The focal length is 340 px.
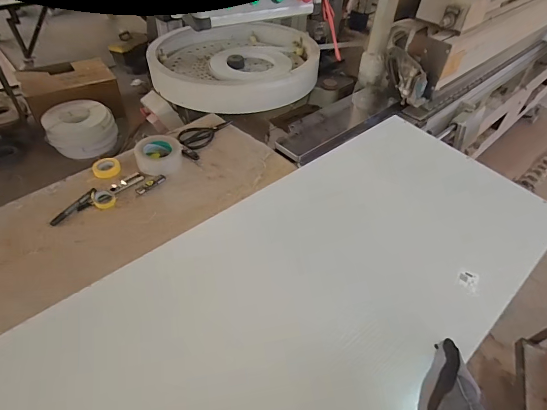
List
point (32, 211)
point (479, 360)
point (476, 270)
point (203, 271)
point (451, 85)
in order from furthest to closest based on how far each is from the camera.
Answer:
1. point (479, 360)
2. point (451, 85)
3. point (32, 211)
4. point (476, 270)
5. point (203, 271)

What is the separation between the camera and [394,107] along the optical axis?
1215mm

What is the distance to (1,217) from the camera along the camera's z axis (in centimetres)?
81.0

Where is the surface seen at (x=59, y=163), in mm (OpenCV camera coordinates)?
(-1515, -292, 2446)

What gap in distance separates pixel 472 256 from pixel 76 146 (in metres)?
2.38

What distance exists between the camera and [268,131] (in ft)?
5.75

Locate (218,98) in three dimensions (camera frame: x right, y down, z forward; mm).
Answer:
(-209, -406, 1314)

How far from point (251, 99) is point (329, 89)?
323mm

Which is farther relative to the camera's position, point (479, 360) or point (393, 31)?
point (479, 360)

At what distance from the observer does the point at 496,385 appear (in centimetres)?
155.8

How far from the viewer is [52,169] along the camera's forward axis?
7.951 ft

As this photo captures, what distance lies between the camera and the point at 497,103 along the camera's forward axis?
210.8cm

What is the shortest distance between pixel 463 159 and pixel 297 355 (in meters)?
0.73

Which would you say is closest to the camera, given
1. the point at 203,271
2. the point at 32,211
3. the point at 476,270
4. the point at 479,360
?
the point at 203,271

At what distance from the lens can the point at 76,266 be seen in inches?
28.93

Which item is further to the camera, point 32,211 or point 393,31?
point 393,31

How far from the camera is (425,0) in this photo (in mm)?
1085

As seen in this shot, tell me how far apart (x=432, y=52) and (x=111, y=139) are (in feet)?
7.02

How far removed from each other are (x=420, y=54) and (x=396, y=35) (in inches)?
9.65

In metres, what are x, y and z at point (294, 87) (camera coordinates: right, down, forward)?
(0.082, -0.446, 1.315)

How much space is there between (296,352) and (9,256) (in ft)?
2.07

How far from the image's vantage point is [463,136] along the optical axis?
1.29 metres

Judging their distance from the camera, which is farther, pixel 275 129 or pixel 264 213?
pixel 275 129
